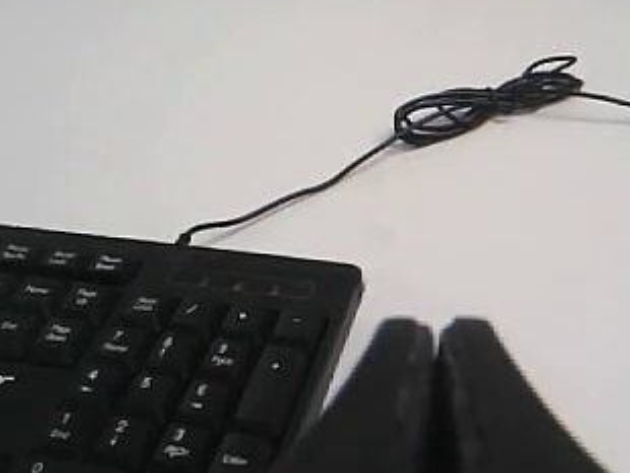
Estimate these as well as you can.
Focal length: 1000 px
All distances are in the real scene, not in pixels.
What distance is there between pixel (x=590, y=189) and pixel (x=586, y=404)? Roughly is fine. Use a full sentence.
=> The Euclidean distance from pixel (x=590, y=189) to pixel (x=586, y=404) measures 13 centimetres.
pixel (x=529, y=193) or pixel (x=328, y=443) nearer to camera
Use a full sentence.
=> Between pixel (x=328, y=443) and pixel (x=529, y=193), the nearer to the camera turns out to be pixel (x=328, y=443).
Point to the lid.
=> I don't see the lid anywhere in the frame.
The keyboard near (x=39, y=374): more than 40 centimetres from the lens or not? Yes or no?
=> no
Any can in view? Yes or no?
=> no
